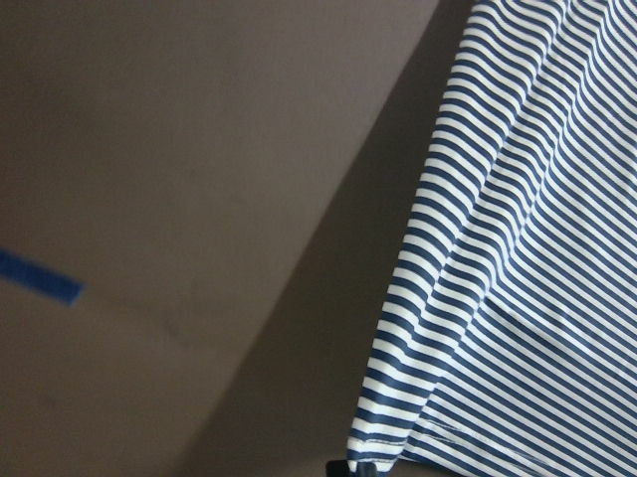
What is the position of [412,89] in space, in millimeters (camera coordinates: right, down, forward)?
(45, -72, 221)

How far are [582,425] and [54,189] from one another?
11.28 inches

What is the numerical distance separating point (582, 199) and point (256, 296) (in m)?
0.20

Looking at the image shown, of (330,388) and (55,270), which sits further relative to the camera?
(330,388)

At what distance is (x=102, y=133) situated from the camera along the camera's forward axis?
18.5 cm

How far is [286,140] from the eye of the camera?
20.6 cm

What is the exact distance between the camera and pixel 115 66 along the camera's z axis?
0.18 metres

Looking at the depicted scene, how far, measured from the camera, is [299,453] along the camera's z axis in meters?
0.22

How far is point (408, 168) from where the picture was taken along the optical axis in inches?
8.76

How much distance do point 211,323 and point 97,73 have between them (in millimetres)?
112

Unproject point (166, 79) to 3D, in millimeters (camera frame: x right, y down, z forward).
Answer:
(-63, -67, 191)

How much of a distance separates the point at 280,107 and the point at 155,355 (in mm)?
119

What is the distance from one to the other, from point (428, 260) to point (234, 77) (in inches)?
4.46

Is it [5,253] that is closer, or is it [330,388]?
[5,253]

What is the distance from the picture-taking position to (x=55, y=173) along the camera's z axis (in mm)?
182

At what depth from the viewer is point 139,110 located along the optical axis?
0.19m

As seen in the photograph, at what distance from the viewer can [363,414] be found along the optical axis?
0.17 metres

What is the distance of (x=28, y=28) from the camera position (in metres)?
0.18

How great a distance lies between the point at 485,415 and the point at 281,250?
0.14 metres

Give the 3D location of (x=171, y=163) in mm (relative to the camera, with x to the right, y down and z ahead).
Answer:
(-62, -33, 194)

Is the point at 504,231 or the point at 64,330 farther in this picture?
the point at 504,231
